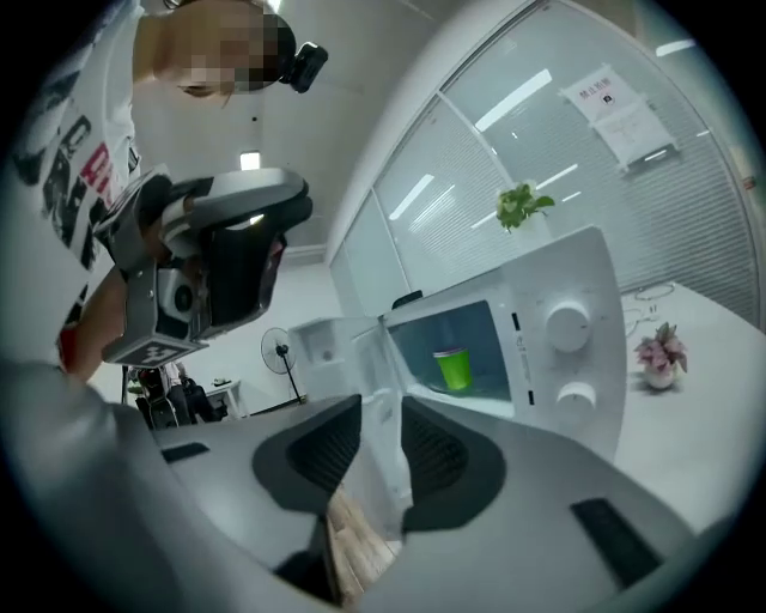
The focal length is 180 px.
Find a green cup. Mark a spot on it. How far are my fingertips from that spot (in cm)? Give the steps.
Where the fingertips would meet: at (374, 390), depth ≈ 10.7 cm
Green cup: at (453, 369), depth ≈ 33.2 cm
Forward = object depth - fingertip depth = 33.2 - 10.7 = 22.5 cm
Right of the fingertips ≈ 13.9 cm
Down from the fingertips ≈ 7.2 cm
Straight-line distance = √(forward² + right² + down²) = √(22.5² + 13.9² + 7.2²) = 27.4 cm
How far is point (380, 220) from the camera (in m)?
1.778
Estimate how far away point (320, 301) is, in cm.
345.7
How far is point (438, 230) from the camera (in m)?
1.220
